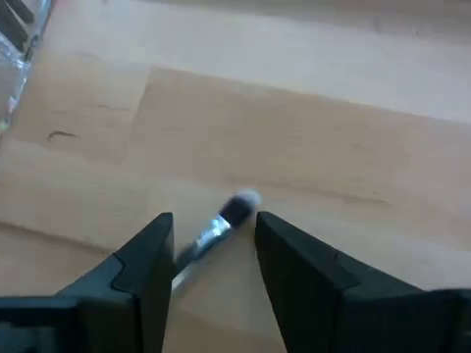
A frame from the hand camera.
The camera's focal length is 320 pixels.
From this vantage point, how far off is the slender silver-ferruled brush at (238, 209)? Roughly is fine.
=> 11cm.
